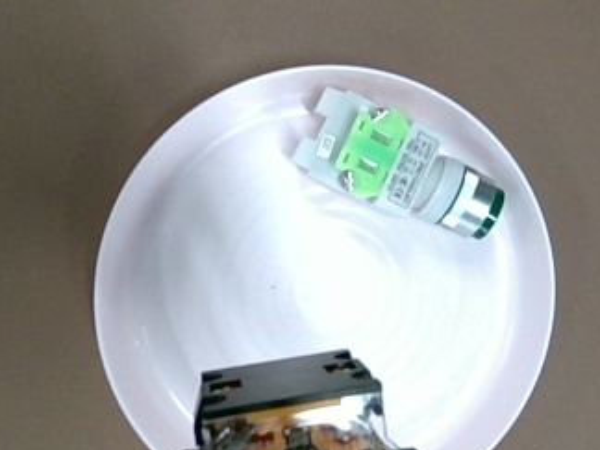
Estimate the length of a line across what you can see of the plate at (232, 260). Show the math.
Real size ≈ 18.3 cm
Edge pixels: (100, 247), (553, 297)
Size in the image = sqrt((553 - 100)^2 + (297 - 247)^2) = 456 px
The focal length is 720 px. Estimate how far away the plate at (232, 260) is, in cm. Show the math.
Distance from the camera = focal length * real size / size in the image = 720 * 18.3 / 456 = 28.9 cm
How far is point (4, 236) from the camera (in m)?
0.28
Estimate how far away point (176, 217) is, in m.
0.29
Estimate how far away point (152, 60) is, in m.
0.29
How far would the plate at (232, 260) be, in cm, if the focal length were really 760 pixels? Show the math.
Distance from the camera = focal length * real size / size in the image = 760 * 18.3 / 456 = 30.5 cm
